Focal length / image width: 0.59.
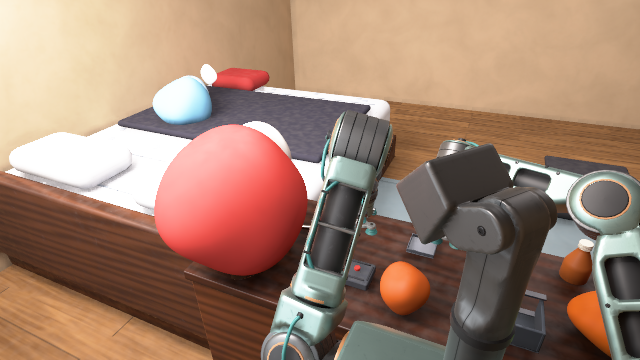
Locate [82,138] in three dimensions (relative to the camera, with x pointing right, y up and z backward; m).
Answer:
(-1.354, 0.237, -2.177)

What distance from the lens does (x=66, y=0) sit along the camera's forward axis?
2.323 m

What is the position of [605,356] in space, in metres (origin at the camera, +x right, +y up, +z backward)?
(0.674, -0.417, -0.902)

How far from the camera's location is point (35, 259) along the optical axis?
6.476 feet

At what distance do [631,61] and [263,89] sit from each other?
3.448 m

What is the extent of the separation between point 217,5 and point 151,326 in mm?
2854

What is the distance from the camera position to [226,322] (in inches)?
48.97

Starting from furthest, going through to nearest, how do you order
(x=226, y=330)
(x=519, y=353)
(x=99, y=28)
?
(x=99, y=28), (x=226, y=330), (x=519, y=353)

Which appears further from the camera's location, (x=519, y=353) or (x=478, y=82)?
(x=478, y=82)

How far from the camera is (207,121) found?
2.640 meters

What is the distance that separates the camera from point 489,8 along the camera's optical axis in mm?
3855

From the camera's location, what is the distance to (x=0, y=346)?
1.825 m

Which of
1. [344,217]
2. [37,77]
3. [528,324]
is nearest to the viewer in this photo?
[344,217]

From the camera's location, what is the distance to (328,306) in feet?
1.920

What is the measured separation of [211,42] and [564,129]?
3576 millimetres

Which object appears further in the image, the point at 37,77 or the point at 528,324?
the point at 37,77

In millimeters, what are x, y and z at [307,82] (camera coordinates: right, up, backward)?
(-167, 1303, -5103)

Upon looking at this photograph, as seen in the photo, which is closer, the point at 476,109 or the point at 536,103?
the point at 536,103

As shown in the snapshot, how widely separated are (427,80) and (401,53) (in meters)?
0.435

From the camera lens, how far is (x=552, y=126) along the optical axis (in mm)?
3933

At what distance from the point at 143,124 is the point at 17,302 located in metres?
1.256

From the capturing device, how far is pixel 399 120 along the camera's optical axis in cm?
418.5

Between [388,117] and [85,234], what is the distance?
224.8 centimetres
